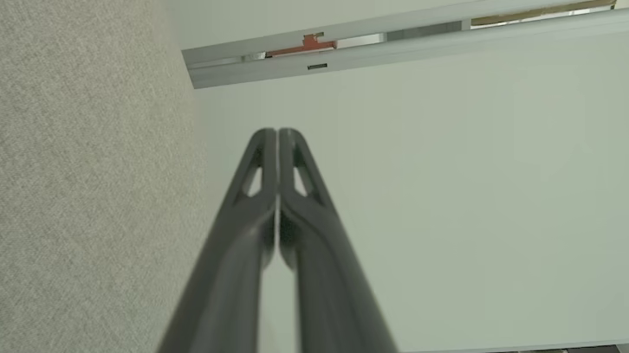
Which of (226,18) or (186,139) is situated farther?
(226,18)

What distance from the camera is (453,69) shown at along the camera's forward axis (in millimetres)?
754

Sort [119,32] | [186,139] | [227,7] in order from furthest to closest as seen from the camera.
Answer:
[227,7], [186,139], [119,32]

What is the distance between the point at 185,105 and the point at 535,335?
1.189m

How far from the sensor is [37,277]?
19.2 cm

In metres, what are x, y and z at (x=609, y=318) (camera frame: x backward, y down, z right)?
(-1.170, 0.349, 0.729)

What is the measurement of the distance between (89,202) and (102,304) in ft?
0.196

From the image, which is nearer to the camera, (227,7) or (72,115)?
(72,115)

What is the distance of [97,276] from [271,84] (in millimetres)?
577

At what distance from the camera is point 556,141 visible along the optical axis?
2.796ft

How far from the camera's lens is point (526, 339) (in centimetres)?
124.1

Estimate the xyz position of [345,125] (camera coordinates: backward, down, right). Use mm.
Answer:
(-820, -100, 59)

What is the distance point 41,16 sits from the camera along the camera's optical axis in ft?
0.647

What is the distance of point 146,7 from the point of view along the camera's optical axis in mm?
325

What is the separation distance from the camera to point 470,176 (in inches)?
35.44

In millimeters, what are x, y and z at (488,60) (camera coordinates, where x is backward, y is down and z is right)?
(-746, -201, 299)

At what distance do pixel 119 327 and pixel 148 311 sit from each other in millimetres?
34

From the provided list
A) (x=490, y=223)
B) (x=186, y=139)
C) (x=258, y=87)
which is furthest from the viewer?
(x=490, y=223)

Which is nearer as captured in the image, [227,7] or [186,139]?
[186,139]

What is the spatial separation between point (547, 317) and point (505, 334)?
11.7 centimetres

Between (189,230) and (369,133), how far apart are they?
53.0 centimetres

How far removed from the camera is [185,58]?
739mm

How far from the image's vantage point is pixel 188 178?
1.242 feet
